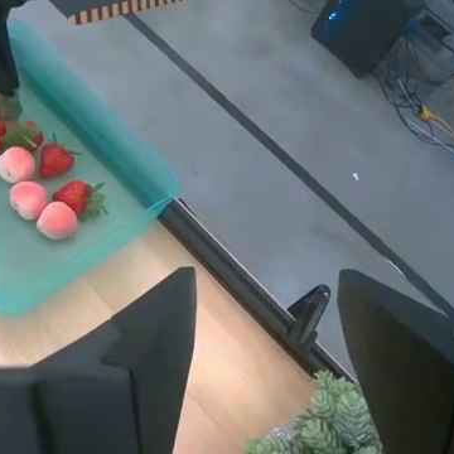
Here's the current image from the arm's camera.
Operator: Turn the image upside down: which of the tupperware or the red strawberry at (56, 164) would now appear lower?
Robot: the red strawberry
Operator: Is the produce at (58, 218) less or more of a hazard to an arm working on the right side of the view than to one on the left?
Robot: less
